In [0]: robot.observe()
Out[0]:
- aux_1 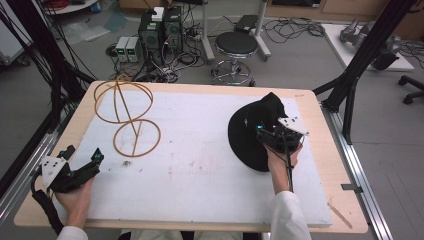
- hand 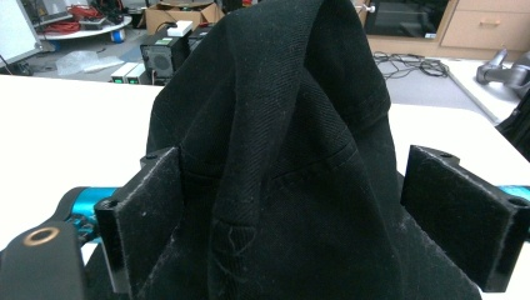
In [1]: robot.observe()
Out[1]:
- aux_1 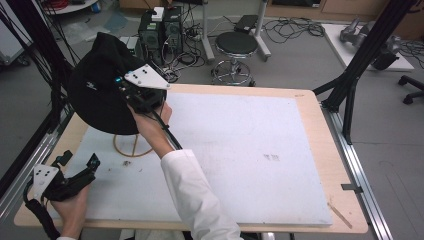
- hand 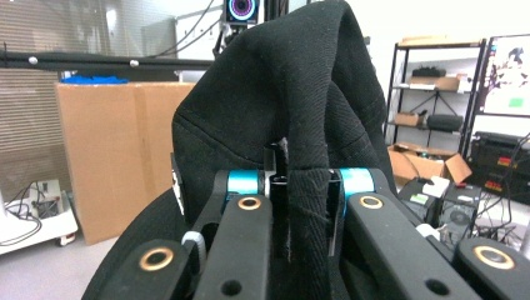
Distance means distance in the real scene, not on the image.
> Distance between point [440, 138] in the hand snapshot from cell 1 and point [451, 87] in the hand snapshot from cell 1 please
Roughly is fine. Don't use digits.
fifty-four centimetres
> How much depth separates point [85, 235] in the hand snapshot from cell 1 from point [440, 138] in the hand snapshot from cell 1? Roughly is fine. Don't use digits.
one hundred twenty centimetres
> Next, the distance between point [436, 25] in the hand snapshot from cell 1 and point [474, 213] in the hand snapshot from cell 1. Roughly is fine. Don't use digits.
two hundred four centimetres
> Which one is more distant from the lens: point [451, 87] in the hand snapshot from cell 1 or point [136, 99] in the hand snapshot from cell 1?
point [451, 87] in the hand snapshot from cell 1
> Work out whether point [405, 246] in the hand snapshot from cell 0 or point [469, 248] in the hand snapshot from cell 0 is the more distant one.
point [405, 246] in the hand snapshot from cell 0
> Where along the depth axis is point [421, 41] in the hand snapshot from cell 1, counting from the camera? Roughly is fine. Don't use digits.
two hundred sixty-two centimetres
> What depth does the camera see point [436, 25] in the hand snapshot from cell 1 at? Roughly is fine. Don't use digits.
two hundred sixty centimetres
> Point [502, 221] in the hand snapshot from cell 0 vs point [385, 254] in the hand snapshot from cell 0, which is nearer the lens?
point [502, 221] in the hand snapshot from cell 0
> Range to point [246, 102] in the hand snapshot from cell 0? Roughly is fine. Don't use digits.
seven centimetres
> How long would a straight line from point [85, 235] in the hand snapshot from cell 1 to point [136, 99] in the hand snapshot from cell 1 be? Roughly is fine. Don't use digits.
eighty-five centimetres
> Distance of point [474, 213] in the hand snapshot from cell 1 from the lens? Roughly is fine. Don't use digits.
one hundred thirty-seven centimetres
